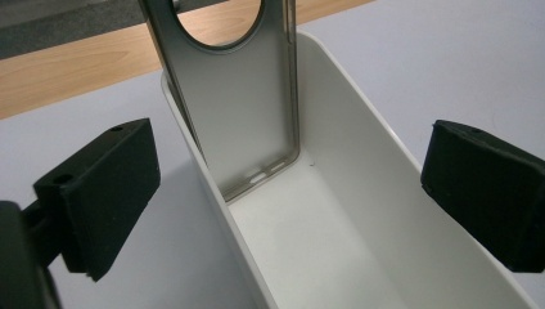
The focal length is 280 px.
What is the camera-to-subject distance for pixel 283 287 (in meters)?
0.187

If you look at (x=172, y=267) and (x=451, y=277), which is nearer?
(x=451, y=277)

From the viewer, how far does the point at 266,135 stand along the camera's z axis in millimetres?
207

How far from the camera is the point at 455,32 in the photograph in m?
0.346

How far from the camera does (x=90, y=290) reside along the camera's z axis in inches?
6.97

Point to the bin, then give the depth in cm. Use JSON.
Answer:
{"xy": [360, 213], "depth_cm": 19.5}

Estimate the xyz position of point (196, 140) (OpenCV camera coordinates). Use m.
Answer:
(-0.045, -0.008, 0.164)

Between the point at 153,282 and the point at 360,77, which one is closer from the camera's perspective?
the point at 153,282

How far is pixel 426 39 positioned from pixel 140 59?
33.1cm

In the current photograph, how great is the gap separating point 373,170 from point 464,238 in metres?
0.058

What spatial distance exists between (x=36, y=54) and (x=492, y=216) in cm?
39.2

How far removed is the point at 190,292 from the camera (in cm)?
18.2

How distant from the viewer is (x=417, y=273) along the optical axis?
0.543 ft

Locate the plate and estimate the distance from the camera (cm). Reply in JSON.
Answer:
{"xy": [248, 102], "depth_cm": 18.0}

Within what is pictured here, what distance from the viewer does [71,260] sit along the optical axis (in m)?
0.061

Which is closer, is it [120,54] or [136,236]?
[136,236]

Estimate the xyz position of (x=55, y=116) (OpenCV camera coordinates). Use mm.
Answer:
(-183, -32, 234)

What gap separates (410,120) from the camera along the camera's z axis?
0.271 meters

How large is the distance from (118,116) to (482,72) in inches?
15.15
